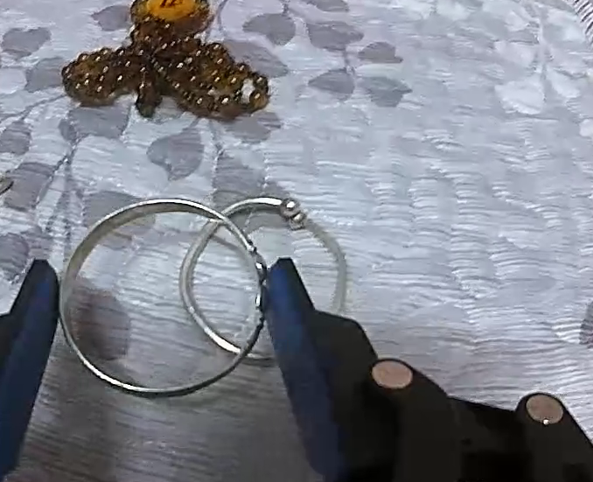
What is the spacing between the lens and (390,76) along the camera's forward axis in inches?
8.08

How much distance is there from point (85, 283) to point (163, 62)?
0.087 meters

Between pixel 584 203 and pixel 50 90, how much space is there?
0.205m

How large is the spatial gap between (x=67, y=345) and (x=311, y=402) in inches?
2.97

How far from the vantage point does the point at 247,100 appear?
185 millimetres

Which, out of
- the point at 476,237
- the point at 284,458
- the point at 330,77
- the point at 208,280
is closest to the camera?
the point at 284,458

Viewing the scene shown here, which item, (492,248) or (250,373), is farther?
(492,248)

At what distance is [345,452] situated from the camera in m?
0.072

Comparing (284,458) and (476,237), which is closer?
(284,458)

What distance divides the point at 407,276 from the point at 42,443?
0.108m

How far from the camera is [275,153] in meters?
0.176

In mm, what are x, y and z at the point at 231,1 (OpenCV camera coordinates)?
(-26, -107, 223)

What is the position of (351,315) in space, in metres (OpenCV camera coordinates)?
(0.016, 0.021, 0.148)

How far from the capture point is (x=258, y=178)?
0.556 ft

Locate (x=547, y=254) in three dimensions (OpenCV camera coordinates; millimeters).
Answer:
(85, 8, 168)

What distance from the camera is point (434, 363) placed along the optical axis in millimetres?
143

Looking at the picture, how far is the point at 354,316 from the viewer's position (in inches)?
5.83

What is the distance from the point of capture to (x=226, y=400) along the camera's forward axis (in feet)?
0.428

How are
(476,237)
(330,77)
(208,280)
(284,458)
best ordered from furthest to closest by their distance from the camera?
1. (330,77)
2. (476,237)
3. (208,280)
4. (284,458)

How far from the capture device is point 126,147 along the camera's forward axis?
169mm

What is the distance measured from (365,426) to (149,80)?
146 millimetres

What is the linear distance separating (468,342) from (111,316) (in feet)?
0.325
